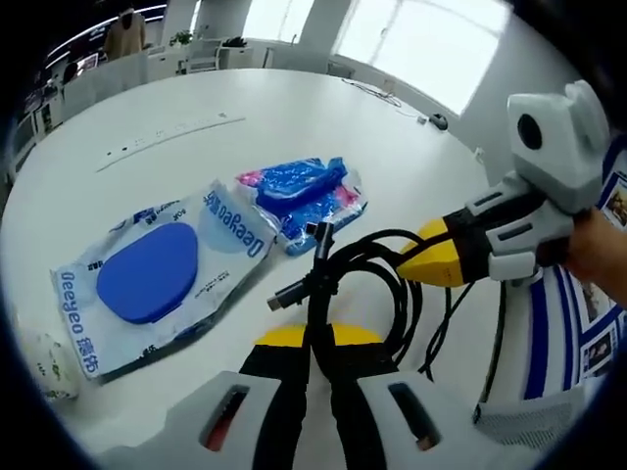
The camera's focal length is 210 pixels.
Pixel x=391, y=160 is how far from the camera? 40.0 cm
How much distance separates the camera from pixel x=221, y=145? 26.0 cm
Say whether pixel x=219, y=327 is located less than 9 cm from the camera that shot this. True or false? false
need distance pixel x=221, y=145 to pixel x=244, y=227 17.9 cm
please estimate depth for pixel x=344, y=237 22.1 cm
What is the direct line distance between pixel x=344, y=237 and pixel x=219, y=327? 15.2 cm
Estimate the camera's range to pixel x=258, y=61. 222.5 cm
